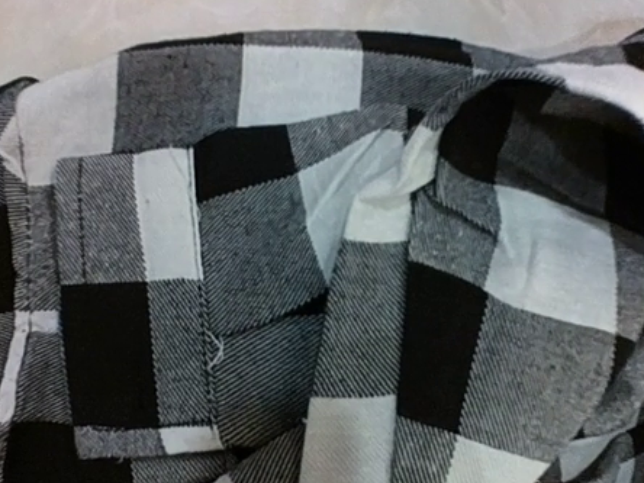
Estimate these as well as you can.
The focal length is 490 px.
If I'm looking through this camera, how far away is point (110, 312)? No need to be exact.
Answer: 0.12 m
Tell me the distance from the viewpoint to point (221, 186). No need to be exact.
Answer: 0.14 m
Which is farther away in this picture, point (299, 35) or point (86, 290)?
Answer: point (299, 35)
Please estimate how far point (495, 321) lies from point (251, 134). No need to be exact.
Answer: 0.09 m
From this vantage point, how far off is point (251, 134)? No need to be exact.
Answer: 0.14 m
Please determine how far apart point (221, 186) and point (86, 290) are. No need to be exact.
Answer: 0.05 m
